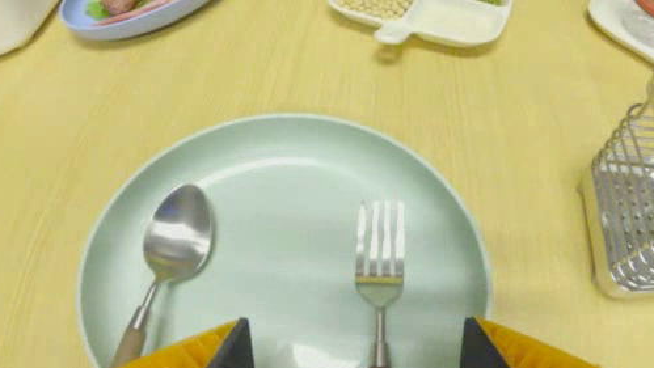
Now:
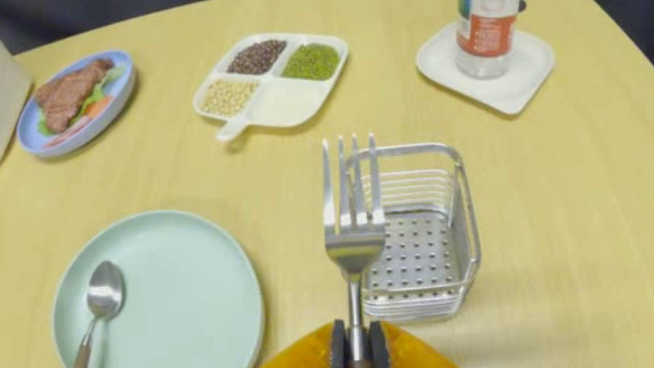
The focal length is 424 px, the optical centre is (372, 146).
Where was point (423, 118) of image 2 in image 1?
[606, 69]
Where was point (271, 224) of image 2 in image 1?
[458, 155]
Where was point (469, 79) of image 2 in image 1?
[640, 43]
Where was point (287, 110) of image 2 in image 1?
[456, 28]
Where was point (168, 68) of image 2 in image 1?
out of view
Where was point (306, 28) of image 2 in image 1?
out of view
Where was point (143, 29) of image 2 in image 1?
out of view
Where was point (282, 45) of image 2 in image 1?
out of view
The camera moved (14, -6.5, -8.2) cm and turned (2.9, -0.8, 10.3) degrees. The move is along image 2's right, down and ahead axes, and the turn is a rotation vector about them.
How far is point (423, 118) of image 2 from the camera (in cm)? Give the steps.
Same point in image 1: (606, 69)
Lens distortion: too large to triangulate
Depth ≈ 40.0 cm
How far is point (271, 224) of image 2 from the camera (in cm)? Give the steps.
Same point in image 1: (458, 155)
Lens distortion: too large to triangulate
Depth ≈ 33.5 cm
